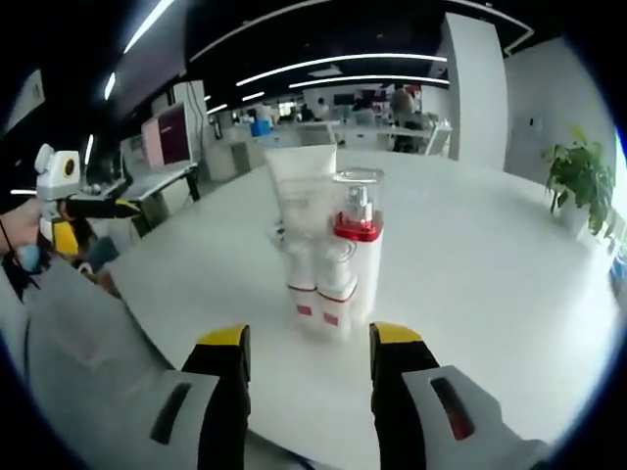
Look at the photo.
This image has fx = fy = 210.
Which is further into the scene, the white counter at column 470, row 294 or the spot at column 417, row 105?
the spot at column 417, row 105
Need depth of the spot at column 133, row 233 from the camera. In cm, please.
140.0 centimeters
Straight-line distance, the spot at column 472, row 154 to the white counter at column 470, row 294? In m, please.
2.713 meters
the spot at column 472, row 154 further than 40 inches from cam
yes
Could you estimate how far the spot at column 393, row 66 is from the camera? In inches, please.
125.6 inches
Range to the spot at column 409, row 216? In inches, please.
16.2 inches
